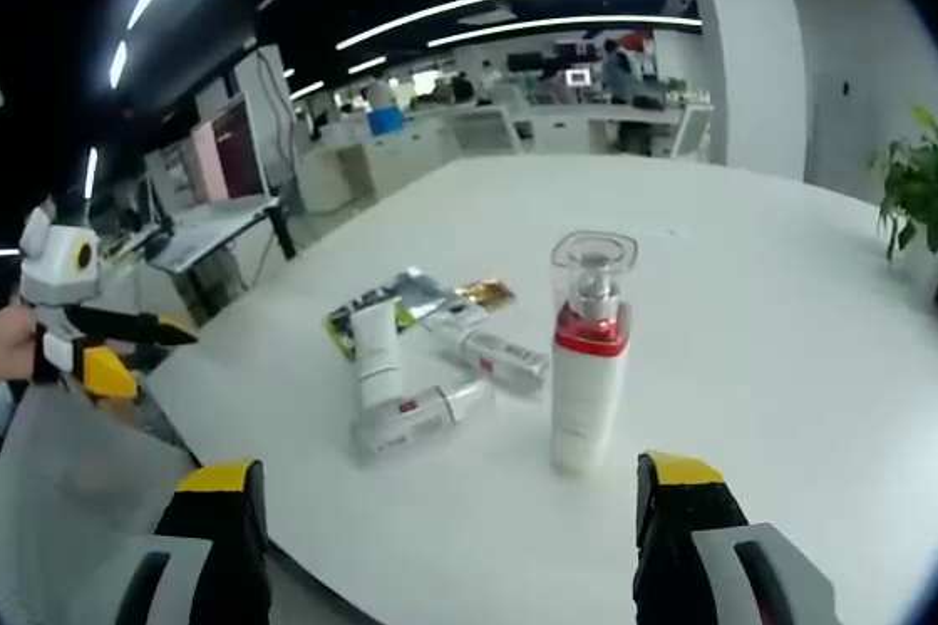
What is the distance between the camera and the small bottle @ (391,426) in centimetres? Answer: About 26.7 centimeters
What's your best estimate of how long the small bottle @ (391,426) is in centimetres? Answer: About 12.3 centimeters
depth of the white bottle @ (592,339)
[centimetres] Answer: About 16.0 centimeters
